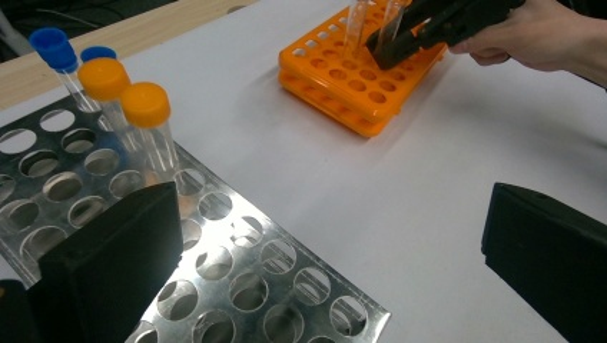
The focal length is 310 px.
Suppose another picture is butted against this photo's right edge. Is the orange-capped tube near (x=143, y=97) nearer that shared border than the opposite edge?
A. yes
B. no
Answer: B
After flipping this image so top swaps with bottom, is the orange-capped tube on the left or right?
A. right
B. left
Answer: B
